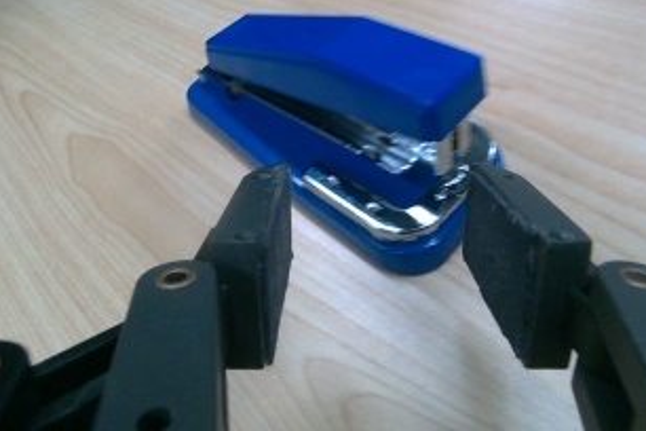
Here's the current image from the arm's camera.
Any idea how wide the blue top cover @ column 357, row 66 is? (in cm)
2.9 centimeters.

Could you tell me how far apart the blue top cover @ column 357, row 66 and the blue stapler @ column 343, row 98 really are? (in cm)
1.1 centimeters.

